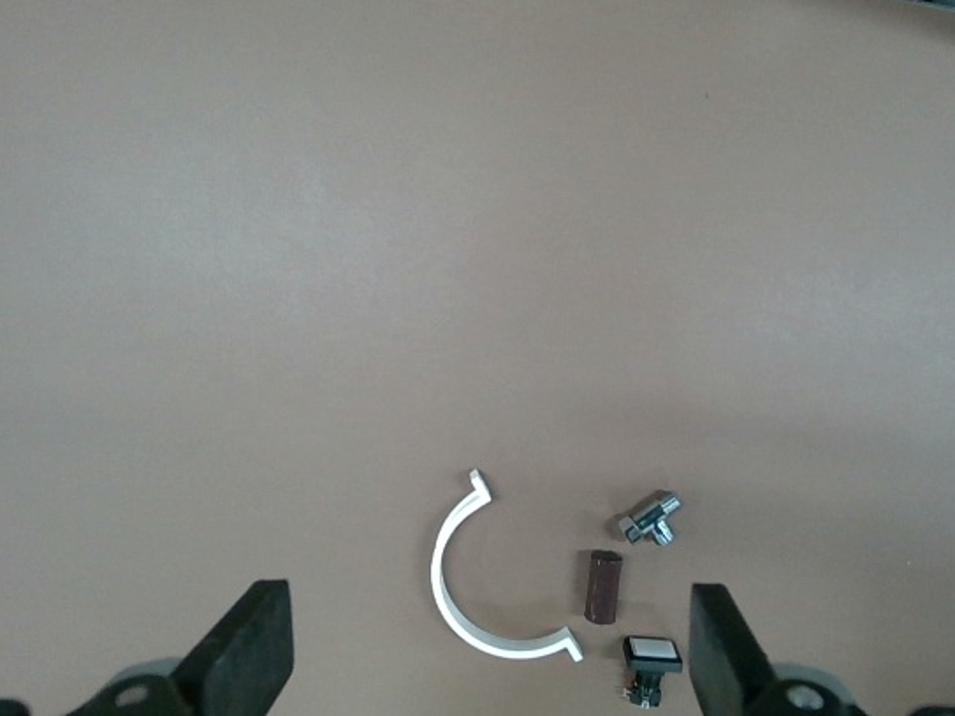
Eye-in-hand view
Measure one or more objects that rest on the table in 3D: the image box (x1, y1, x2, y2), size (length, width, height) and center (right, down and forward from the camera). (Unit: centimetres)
dark brown cylinder: [584, 551, 623, 625]; [6.4, 2.8, 2.4]; [11.5, 21.0, 62.3] cm
metal pipe fitting: [619, 491, 682, 545]; [5.0, 4.6, 1.8]; [15.9, 14.7, 62.1] cm
white curved plastic part: [431, 470, 582, 661]; [19.4, 9.3, 2.1]; [0.9, 20.9, 62.6] cm

